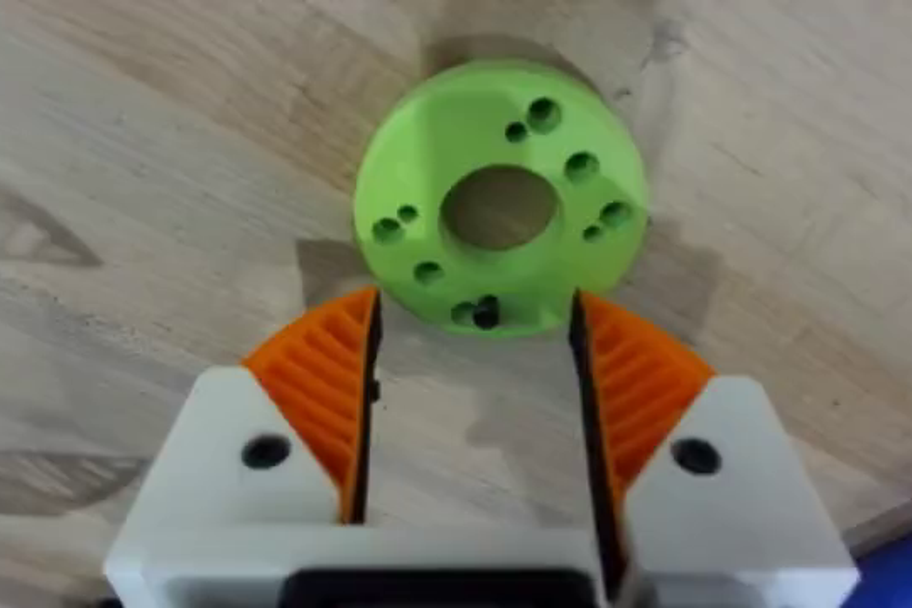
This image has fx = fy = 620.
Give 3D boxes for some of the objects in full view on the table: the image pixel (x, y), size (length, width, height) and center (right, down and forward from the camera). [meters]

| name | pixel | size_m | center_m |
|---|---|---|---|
| green round disc | [461, 120] | [0.085, 0.084, 0.020] | [0.013, -0.031, 0.192] |

